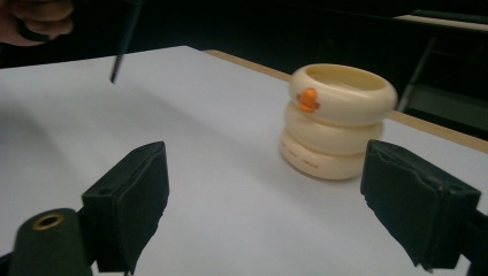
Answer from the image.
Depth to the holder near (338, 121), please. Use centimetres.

22.3 centimetres

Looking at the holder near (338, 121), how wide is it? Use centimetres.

9.5 centimetres

